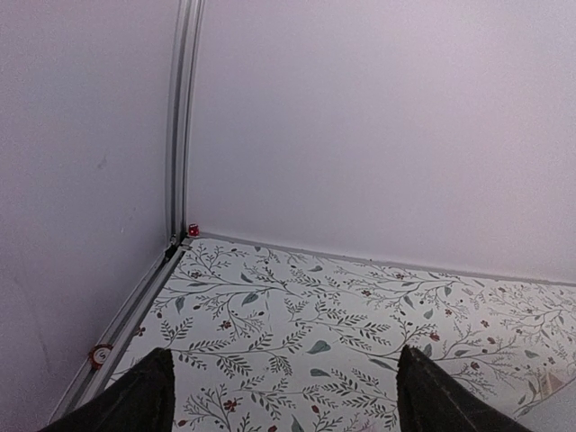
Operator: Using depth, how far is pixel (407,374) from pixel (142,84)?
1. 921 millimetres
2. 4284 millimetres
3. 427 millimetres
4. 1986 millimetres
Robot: 3. 427 millimetres
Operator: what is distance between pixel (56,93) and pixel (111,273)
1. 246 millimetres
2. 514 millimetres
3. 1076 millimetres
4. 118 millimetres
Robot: 1. 246 millimetres
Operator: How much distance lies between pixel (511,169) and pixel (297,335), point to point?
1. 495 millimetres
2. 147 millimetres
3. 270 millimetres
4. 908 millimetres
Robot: 1. 495 millimetres
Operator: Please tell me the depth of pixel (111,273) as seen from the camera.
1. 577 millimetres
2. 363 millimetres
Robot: 2. 363 millimetres
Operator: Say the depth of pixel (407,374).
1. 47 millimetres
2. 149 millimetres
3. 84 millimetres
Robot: 3. 84 millimetres
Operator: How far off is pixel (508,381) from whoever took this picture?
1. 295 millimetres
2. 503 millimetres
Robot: 1. 295 millimetres
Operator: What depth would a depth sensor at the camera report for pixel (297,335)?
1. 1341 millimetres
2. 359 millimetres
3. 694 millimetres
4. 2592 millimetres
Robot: 2. 359 millimetres
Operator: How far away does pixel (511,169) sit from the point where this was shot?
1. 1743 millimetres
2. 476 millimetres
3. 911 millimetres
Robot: 2. 476 millimetres
